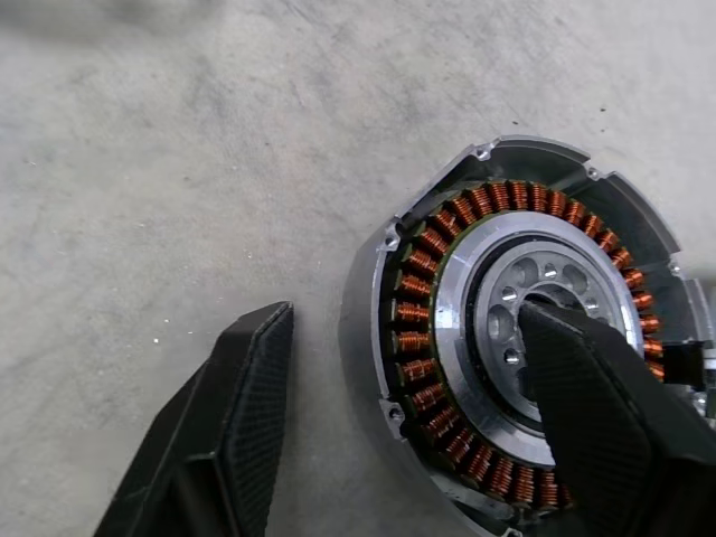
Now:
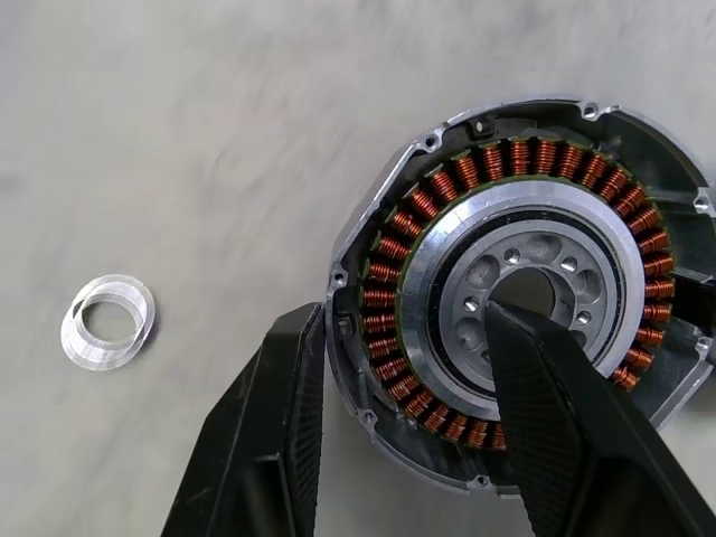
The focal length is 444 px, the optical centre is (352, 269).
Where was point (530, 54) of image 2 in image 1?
[429, 148]
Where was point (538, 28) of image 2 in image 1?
[436, 117]
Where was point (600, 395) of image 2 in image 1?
on the gripper
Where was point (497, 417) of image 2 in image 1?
on the gripper
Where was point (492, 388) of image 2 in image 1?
on the gripper
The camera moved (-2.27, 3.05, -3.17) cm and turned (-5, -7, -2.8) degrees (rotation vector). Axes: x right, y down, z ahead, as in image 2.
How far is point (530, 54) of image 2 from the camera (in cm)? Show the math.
Match in image 1: (429, 148)
Lens distortion: small
Corrected for the turn = (429, 148) rotated by (5, 7, 2.8) degrees = (497, 106)
Shift in y = 106 - 54 = 52 px
Pixels from centre = 106 - 269 = -163 px
Depth = (focal length × move down - pixels from centre × move ahead) / shift = (444 × 3.05 - (-163) × (-3.17)) / 52 = (1354.2 - 516.71) / 52 = 837.49 / 52 = 16.1 cm
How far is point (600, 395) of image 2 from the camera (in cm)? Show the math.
Match in image 1: it moves with the camera, so can't triangulate
Depth by eye ≈ 6.5 cm
